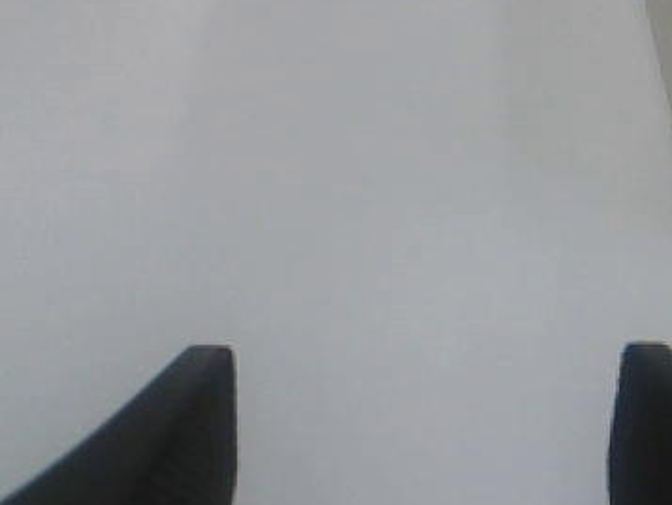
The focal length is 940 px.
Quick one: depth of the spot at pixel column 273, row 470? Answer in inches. It's roughly 15.1 inches from the lens.
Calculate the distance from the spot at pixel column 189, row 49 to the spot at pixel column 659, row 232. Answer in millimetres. roughly 269 millimetres
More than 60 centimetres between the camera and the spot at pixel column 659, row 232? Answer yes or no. No.
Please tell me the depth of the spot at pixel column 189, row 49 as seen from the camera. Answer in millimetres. Around 520 millimetres.
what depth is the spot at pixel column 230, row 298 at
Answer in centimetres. Its depth is about 42.9 centimetres.
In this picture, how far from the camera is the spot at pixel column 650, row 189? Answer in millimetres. 438 millimetres.
